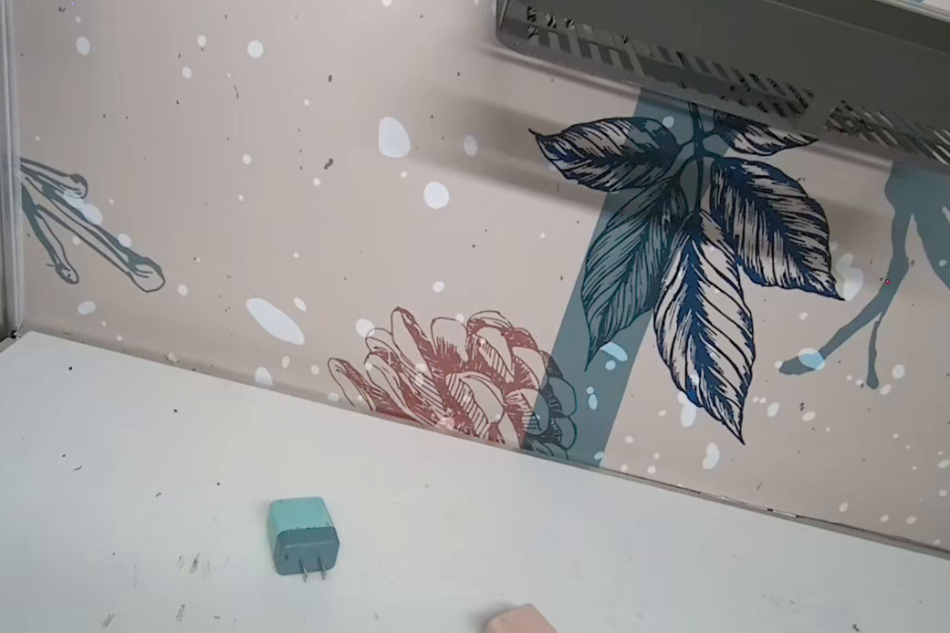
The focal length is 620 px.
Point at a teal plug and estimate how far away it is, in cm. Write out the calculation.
Location: (301, 529)
Edges: (270, 541), (337, 536)
Size in the image = √((337 − 270)² + (541 − 536)²) = 67 px
Physical size ≈ 4.5 cm
Depth = focal length × physical size / size in the image = 620 × 4.5 / 67 = 41.6 cm
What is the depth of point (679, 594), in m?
0.498
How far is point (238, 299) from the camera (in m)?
0.613
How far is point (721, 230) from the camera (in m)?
0.571
